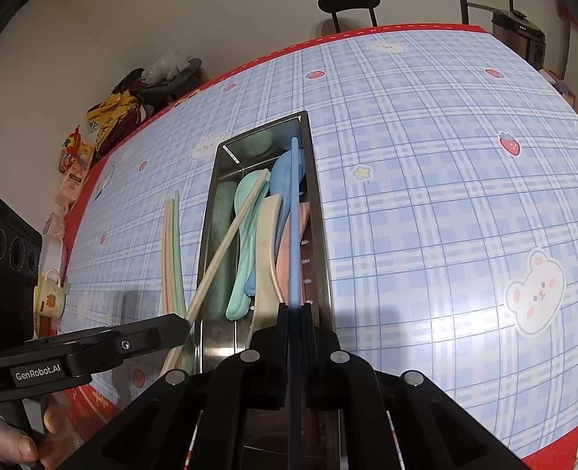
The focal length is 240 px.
Distance from camera to the metal tray at <321, 237>: does it exceed 2.7 in? Format: JSON
=> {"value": true}
Could you estimate how far the spot at <462, 373> is from the camera (inches)? Format: JSON
=> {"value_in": 4.2}
Need to know if the spot at <350, 379> is further from the camera than the spot at <155, 128>. Format: JSON
=> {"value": false}
Which one is farther, camera-wise: the spot at <325, 78> or the spot at <262, 265>? Format: JSON
=> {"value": "spot at <325, 78>"}
How far away from the viewer does the spot at <210, 89> sit (inches)? Format: JSON
=> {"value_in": 17.0}
Camera distance of the spot at <125, 107> (inches)? Format: JSON
=> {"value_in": 28.8}
